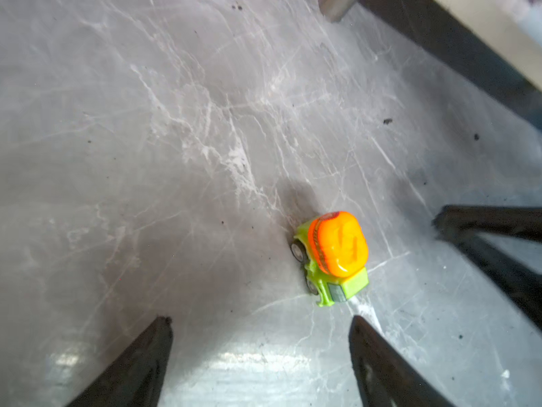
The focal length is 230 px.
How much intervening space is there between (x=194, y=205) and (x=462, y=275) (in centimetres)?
24.2

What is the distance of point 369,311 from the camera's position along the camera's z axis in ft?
0.55

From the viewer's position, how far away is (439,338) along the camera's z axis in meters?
0.20

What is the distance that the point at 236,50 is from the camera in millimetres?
138

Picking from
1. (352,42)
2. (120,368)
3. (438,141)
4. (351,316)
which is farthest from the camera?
(438,141)

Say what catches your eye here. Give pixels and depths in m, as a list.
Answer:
- orange drum (333, 256): 0.114 m

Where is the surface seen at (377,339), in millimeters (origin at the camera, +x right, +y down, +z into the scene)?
(36, 42, 79)

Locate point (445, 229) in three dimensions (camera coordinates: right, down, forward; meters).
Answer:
(0.106, 0.014, 0.145)

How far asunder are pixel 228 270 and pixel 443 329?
194mm

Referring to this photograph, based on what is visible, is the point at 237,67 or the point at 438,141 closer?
the point at 237,67

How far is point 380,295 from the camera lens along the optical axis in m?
0.17

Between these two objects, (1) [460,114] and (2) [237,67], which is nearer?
(2) [237,67]

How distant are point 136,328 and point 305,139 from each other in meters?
0.14

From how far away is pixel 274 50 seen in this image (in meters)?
0.15

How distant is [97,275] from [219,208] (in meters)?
0.06

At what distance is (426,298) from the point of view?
19.3 centimetres

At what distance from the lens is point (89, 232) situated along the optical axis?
0.325 ft

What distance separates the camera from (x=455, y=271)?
8.39 inches
